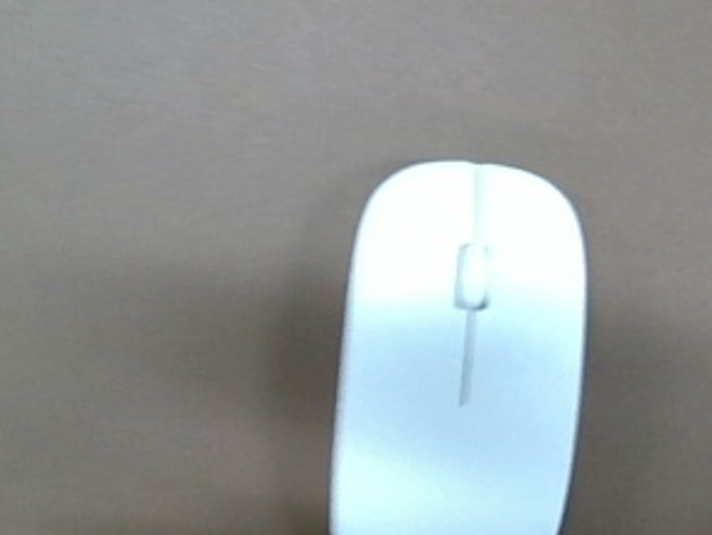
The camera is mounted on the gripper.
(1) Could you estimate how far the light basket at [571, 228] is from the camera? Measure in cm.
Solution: I can't tell, because I don't see any light basket.
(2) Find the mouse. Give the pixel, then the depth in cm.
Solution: [462, 376], 23.6cm
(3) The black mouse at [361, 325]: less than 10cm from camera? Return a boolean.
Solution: I don't see a black mouse.
